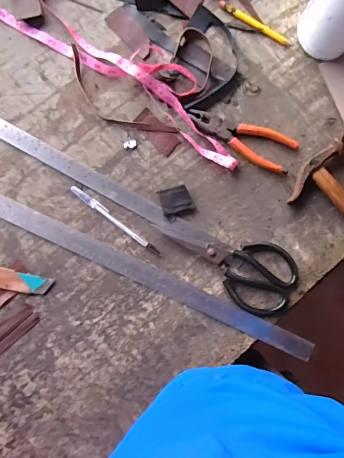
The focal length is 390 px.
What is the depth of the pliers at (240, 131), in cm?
56.8
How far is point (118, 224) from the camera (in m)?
0.533
